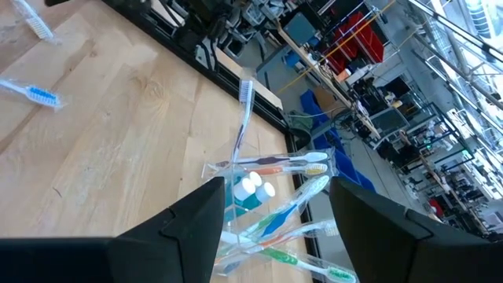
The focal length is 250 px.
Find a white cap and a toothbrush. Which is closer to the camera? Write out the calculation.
White cap: at (244, 189), depth ~ 32.8 cm
Toothbrush: at (41, 97), depth ~ 28.6 cm
Depths: 28.6 < 32.8
Closer: toothbrush
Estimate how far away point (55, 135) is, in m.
0.28
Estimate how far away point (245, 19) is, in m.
2.04
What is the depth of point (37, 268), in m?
0.04
